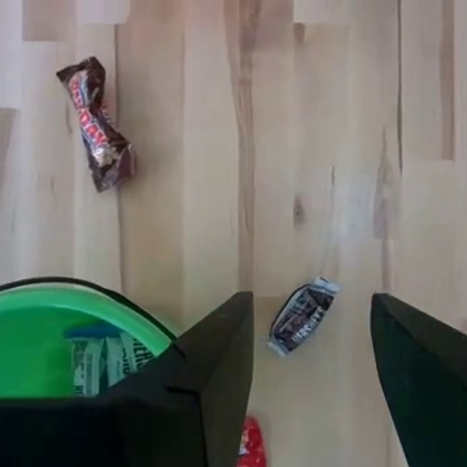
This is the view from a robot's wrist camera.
[INFO] measured depth of the small dark candy: 322 mm.
[INFO] Aim at the small dark candy image vertical direction: Down.
